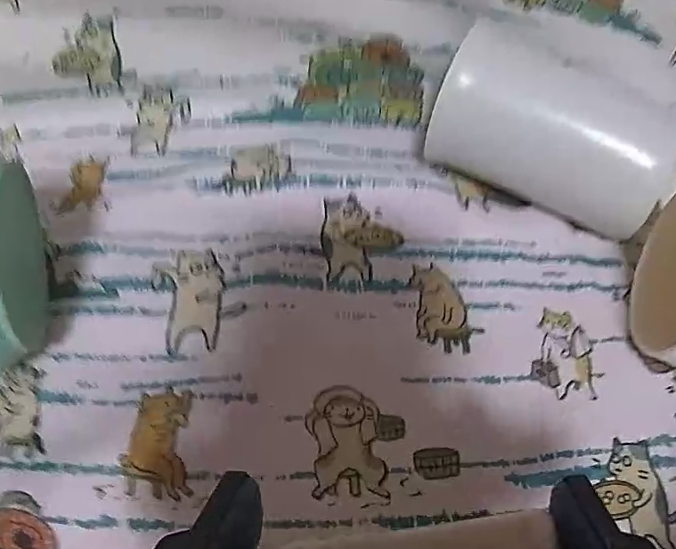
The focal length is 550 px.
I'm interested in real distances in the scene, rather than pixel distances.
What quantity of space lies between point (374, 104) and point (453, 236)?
0.338 feet

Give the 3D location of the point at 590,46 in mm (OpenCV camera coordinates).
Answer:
(139, -136, 272)

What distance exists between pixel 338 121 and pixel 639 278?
7.20 inches

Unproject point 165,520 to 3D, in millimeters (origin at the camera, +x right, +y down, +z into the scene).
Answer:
(-60, 80, 163)

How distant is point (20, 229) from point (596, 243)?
0.860ft

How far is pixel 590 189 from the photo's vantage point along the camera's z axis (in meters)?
0.235

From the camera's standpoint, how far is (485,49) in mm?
229

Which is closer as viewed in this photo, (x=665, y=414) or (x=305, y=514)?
(x=305, y=514)

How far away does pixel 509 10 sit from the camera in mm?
256

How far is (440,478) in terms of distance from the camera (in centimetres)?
17.8

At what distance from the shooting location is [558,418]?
196mm

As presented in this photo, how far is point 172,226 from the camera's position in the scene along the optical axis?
0.246m

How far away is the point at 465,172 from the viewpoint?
0.887ft

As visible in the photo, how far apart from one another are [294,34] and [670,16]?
0.216m

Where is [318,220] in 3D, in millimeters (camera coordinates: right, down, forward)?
(-9, -25, 255)

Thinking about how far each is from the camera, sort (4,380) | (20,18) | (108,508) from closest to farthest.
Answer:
(108,508) < (4,380) < (20,18)

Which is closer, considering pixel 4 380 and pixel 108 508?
pixel 108 508

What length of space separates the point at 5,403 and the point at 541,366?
0.219 m

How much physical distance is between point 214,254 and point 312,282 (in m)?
0.046

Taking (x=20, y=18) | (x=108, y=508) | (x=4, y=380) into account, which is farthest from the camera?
(x=20, y=18)

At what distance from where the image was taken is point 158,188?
0.262 meters

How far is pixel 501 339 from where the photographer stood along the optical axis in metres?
0.219

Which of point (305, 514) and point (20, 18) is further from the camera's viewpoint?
point (20, 18)
